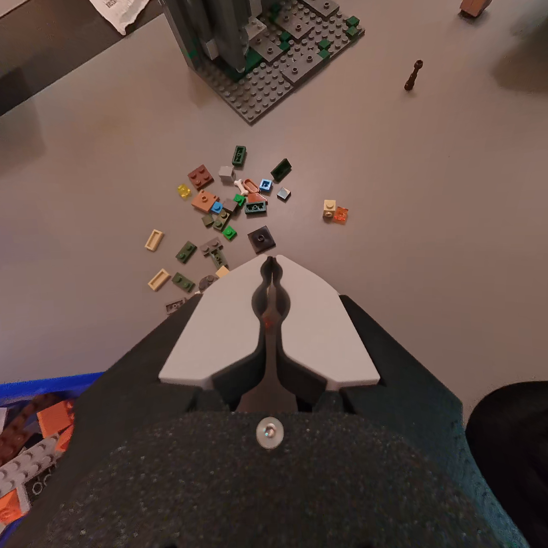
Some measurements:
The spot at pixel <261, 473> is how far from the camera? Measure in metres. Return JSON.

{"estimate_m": 0.043}

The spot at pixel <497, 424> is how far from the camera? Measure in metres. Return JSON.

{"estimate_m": 0.120}

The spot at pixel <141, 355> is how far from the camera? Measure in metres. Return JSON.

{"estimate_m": 0.069}

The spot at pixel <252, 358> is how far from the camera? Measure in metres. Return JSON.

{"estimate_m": 0.069}

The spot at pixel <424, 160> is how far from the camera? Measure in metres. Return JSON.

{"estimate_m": 0.169}

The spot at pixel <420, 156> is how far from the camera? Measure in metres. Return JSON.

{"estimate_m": 0.170}

